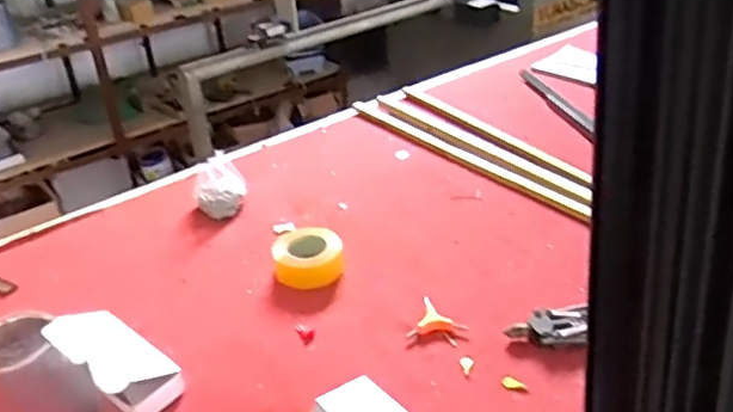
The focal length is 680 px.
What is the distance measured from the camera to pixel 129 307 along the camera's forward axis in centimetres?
121.2

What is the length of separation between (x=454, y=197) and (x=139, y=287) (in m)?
0.716

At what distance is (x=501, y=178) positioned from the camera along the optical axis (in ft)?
5.121

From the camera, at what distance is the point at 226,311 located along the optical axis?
120.2 cm

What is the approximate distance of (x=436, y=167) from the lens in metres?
1.657

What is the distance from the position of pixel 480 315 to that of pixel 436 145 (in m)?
0.677

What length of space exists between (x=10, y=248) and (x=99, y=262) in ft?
0.829

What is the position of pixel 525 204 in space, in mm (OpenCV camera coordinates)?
(342, -3, 1469)

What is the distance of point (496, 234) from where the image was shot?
140.1 cm

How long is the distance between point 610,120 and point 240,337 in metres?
0.787

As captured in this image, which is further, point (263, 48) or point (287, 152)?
point (263, 48)

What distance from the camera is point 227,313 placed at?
3.926 ft

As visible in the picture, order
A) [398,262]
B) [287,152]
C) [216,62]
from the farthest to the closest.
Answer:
[216,62]
[287,152]
[398,262]

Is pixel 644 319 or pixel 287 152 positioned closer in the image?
pixel 644 319

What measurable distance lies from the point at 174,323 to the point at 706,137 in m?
0.932

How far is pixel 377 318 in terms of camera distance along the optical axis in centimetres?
118.5

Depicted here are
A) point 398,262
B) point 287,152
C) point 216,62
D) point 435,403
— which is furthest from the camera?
point 216,62

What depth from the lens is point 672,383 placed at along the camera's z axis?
0.614 meters

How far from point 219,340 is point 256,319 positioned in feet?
0.255

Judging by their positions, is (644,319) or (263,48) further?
(263,48)

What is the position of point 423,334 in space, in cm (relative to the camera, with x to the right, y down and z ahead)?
(9.4, 21.4, 112.9)

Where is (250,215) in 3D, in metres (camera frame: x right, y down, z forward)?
(-0.263, 0.022, 1.525)

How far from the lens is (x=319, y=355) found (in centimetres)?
110.7
